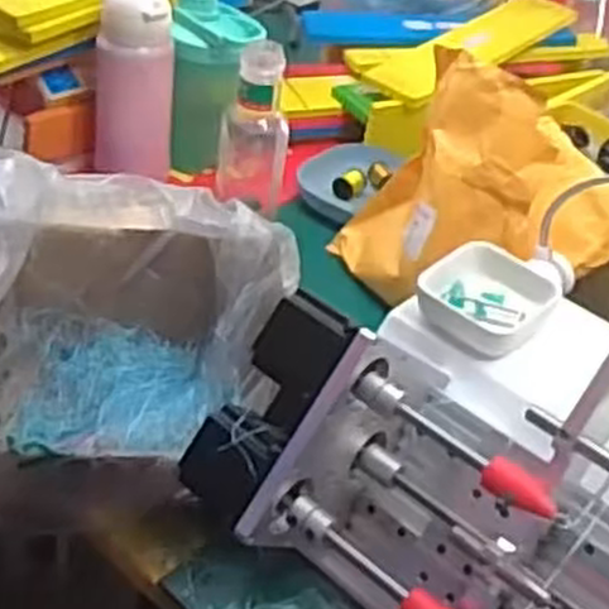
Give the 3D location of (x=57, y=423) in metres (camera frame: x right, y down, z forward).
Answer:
(-0.183, 0.088, 0.725)

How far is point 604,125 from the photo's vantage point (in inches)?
42.19

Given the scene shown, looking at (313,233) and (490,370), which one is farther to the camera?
(313,233)

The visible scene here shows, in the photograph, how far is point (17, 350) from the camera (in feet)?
2.440

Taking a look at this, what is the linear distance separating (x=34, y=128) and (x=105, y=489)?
468 mm

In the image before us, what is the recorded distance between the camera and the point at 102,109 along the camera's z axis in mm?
1002

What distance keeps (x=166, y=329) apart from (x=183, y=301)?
0.030 meters

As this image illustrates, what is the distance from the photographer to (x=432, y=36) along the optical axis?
4.081 ft

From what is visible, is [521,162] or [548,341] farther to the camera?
[521,162]

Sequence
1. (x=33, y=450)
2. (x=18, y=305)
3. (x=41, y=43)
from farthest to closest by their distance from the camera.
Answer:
1. (x=41, y=43)
2. (x=18, y=305)
3. (x=33, y=450)

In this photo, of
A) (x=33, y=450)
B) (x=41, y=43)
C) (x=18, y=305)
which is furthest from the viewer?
(x=41, y=43)

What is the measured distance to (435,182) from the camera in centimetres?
84.6

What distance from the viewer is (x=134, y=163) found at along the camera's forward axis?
3.407 feet

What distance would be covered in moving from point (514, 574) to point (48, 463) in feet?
1.026

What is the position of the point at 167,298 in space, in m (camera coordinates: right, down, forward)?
(-0.108, -0.005, 0.772)

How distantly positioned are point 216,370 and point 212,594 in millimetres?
165

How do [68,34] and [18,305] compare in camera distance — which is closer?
[18,305]

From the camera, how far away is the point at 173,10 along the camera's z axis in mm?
987

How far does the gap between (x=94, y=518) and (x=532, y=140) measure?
45.3 centimetres

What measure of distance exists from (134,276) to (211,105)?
1.069 ft

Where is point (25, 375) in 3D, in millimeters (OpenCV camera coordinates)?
(-212, 54, 742)

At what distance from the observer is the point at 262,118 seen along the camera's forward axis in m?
0.927

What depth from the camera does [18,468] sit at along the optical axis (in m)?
0.662
